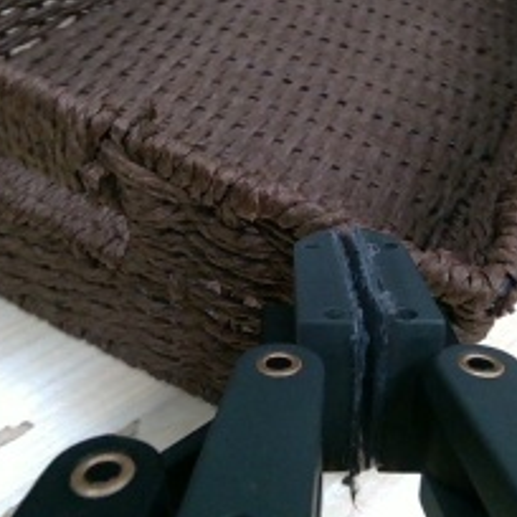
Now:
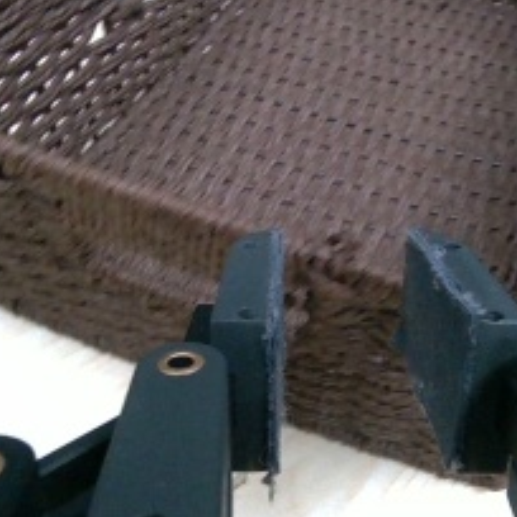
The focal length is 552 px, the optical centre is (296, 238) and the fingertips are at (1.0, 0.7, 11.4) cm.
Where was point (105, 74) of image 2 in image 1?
out of view
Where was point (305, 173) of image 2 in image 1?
[225, 120]
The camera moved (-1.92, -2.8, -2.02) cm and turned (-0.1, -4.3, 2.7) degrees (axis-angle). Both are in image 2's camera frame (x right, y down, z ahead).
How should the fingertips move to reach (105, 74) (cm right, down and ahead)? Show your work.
In image 1: out of view, so can't triangulate
Estimated depth: about 30.0 cm
Right of the camera = (x - centre x) * depth / focal length = (105 - 296) * 30.0 / 552 = -10.4 cm
Down from the camera = (y - centre y) * depth / focal length = (74 - 238) * 30.0 / 552 = -8.9 cm
From the fingertips = (right, down, depth) - fingertips = (-10.4, -8.9, 30.0) - (1.0, 0.7, 11.4) = (-11.4, -9.6, 18.6) cm
Between the fingers? no
